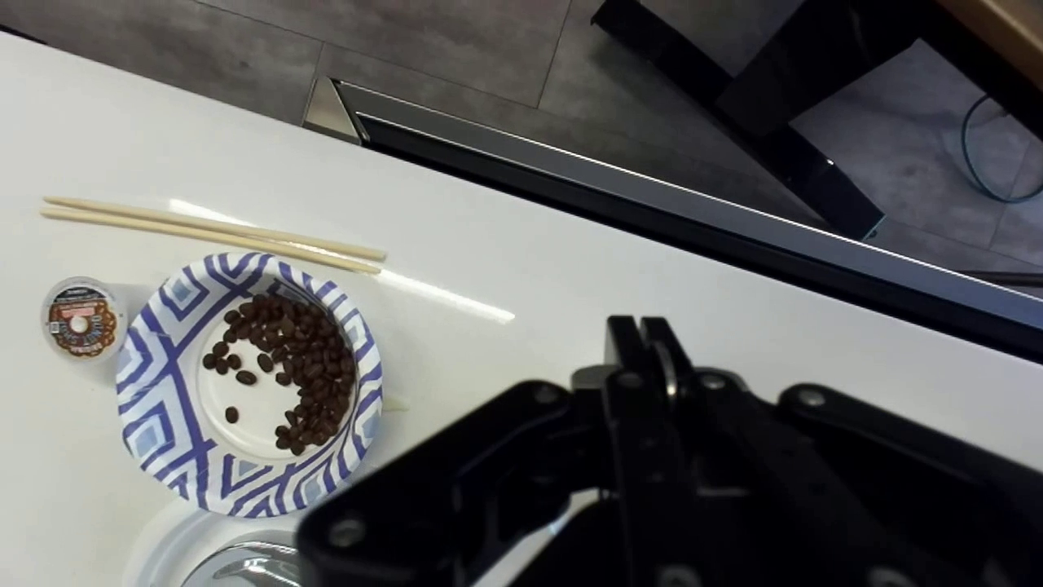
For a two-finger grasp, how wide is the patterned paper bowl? 149 mm
